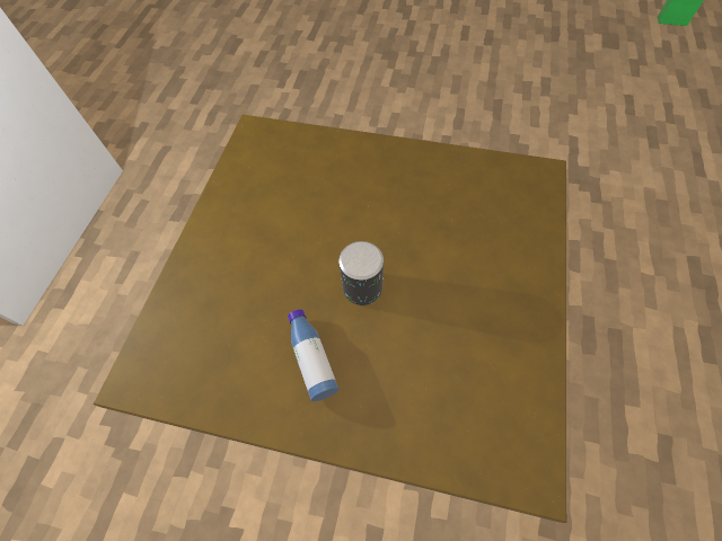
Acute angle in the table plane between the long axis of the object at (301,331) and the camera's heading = 19°
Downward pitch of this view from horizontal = 61°
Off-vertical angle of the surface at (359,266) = 90°
